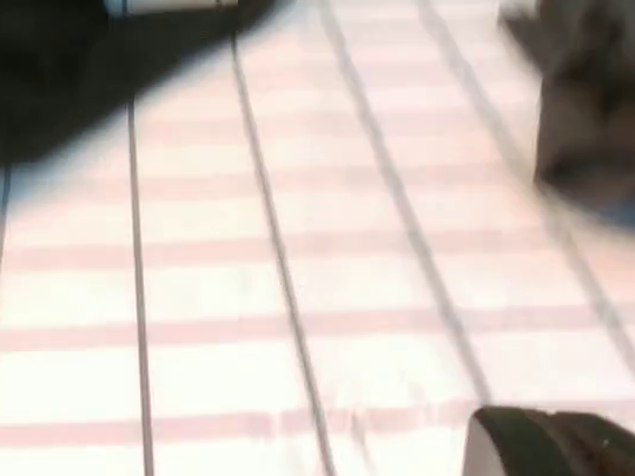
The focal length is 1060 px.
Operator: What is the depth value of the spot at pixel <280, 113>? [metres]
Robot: 0.43 metres
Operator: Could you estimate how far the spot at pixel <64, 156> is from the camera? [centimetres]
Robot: 40 centimetres
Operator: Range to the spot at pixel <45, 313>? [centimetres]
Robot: 33 centimetres
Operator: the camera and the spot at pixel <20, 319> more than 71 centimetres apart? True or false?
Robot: false
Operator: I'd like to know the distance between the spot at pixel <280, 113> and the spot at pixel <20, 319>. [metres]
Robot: 0.15 metres
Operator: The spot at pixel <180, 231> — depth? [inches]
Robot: 14 inches
